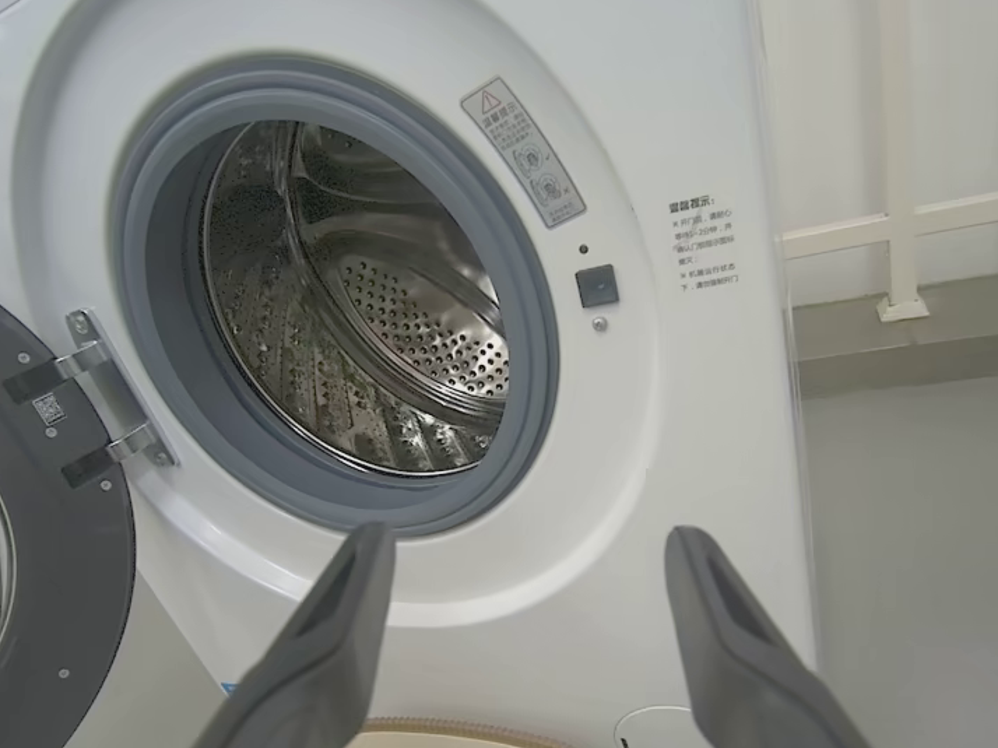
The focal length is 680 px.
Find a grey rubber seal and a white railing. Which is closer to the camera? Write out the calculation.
Grey rubber seal: at (253, 90), depth: about 37.6 cm
White railing: at (912, 220), depth: about 96.2 cm
Compare the depths: 37.6 < 96.2
Answer: grey rubber seal
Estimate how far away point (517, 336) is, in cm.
40.3
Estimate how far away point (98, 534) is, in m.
0.511
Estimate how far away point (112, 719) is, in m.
0.892
